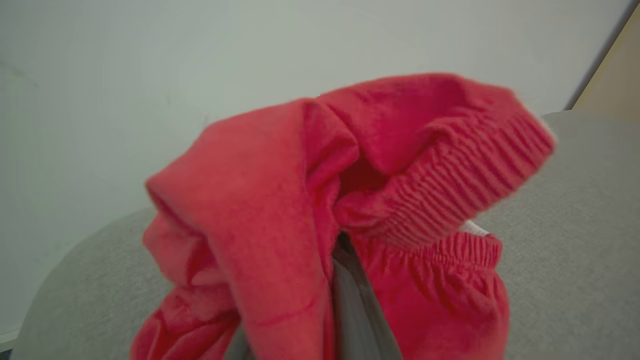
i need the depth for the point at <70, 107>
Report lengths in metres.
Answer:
Somewhere near 0.225 metres.
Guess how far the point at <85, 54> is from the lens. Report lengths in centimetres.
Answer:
That's 20.7 centimetres.
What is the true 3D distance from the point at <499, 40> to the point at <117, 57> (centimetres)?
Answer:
Roughly 54.3 centimetres.
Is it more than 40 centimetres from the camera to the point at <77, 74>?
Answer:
No
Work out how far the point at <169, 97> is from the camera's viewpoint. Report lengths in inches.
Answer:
Looks like 10.2 inches.
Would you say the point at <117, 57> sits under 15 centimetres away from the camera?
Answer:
No
